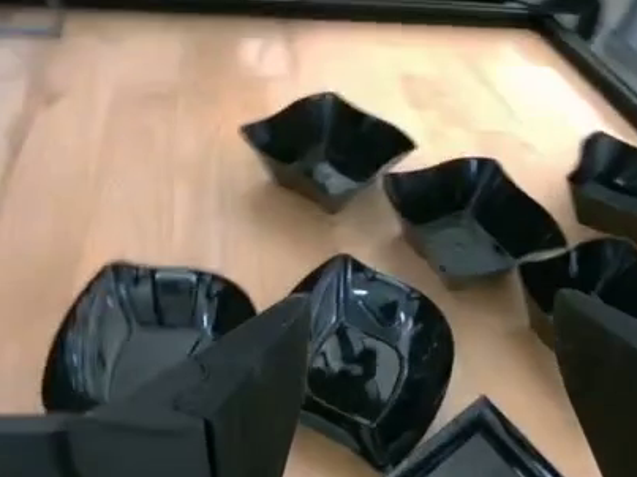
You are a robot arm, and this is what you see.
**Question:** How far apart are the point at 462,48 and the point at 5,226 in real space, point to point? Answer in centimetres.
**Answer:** 43.0cm

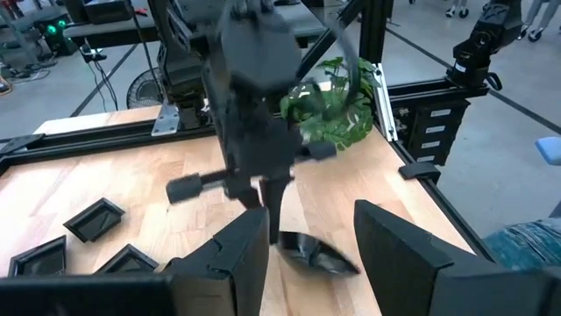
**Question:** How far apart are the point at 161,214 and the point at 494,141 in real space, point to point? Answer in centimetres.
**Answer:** 212.0cm

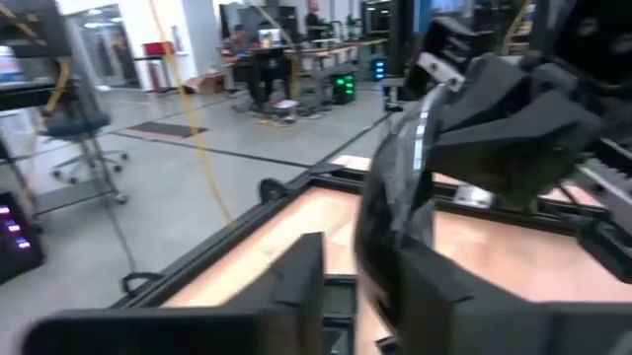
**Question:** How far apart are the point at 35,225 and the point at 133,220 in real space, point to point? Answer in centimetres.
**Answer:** 70.8cm

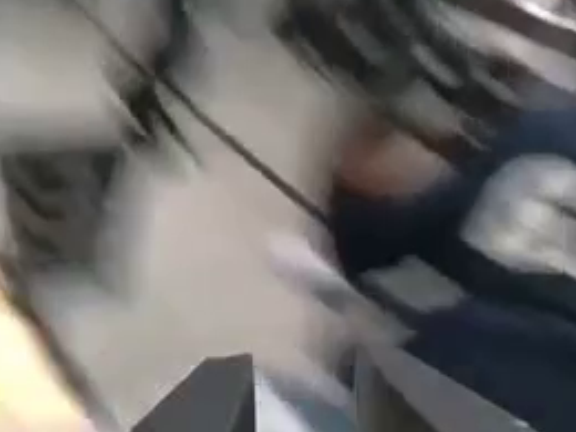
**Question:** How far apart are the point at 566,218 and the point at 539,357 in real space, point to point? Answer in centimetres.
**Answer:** 12.1cm

